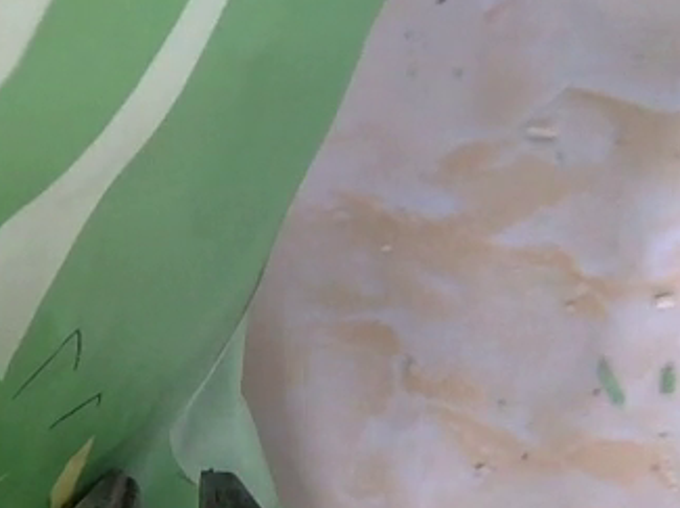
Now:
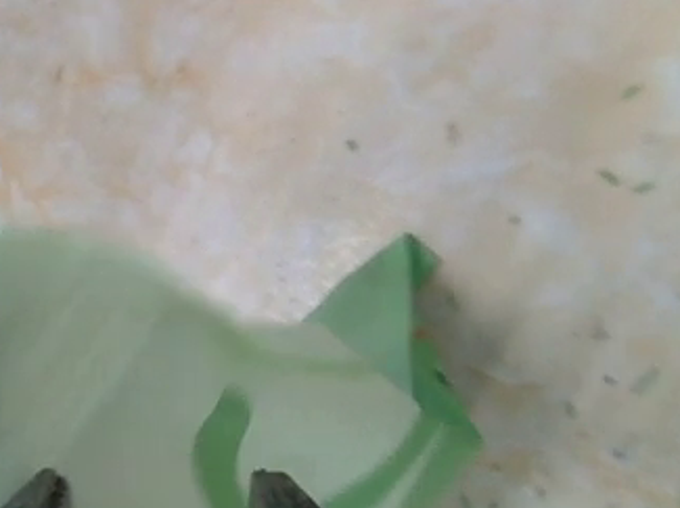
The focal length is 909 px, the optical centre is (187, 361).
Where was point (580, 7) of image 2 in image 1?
out of view
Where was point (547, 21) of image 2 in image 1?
out of view
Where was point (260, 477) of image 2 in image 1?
on the gripper
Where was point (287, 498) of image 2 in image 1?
on the gripper
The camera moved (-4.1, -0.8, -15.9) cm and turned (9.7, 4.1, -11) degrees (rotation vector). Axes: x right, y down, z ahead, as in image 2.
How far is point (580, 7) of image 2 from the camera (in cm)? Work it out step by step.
Same point in image 1: out of view, so can't triangulate
Estimated depth: about 30.0 cm
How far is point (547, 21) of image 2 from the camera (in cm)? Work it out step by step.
Same point in image 1: out of view, so can't triangulate
Estimated depth: about 30.6 cm
